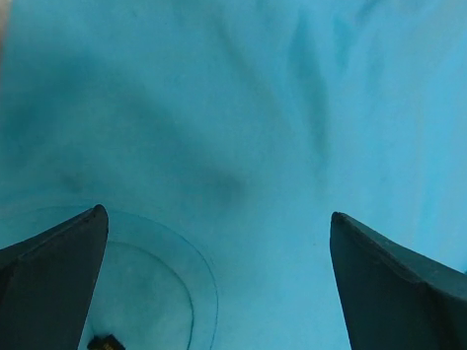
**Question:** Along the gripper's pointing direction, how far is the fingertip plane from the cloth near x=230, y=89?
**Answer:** 8.5 centimeters

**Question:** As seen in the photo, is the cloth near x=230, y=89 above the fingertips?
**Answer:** yes

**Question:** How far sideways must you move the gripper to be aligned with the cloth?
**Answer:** right 0.4 centimeters

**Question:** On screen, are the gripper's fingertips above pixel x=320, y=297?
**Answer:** yes

